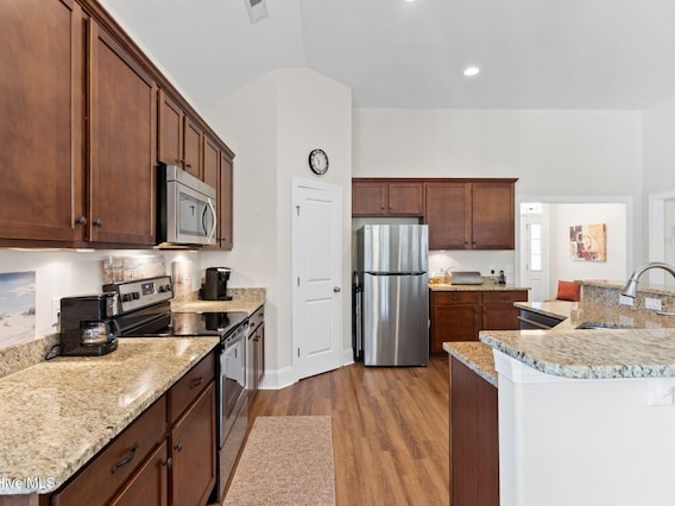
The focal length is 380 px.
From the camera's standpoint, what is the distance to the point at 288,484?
7.29 feet

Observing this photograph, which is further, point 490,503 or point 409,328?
point 409,328

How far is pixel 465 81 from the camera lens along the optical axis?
15.0 feet

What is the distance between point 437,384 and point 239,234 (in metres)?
2.55

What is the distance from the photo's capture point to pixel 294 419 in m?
3.04

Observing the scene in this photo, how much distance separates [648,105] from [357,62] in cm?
427

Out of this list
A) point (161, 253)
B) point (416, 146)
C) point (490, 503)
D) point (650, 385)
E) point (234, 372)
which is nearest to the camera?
point (650, 385)

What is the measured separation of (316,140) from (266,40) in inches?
43.5

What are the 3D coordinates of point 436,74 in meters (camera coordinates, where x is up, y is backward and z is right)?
(2.06, -4.40, 1.14)

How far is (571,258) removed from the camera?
723 centimetres

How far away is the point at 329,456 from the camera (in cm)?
252

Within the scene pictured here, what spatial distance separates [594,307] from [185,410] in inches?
114

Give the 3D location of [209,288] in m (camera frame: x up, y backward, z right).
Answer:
(-0.33, -3.51, -1.20)

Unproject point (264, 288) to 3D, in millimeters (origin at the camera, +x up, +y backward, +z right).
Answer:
(-356, -3841, -749)

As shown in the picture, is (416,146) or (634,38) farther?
(416,146)

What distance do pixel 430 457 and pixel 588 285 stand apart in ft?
6.05

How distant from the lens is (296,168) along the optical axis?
13.1ft

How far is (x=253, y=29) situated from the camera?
3.15 metres

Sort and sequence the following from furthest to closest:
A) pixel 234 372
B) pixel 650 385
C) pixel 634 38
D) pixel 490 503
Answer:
pixel 634 38, pixel 234 372, pixel 490 503, pixel 650 385

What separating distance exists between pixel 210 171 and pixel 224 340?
157 cm

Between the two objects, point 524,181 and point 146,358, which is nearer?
point 146,358

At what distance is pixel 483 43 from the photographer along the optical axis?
3.79 meters

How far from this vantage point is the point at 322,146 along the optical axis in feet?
13.8
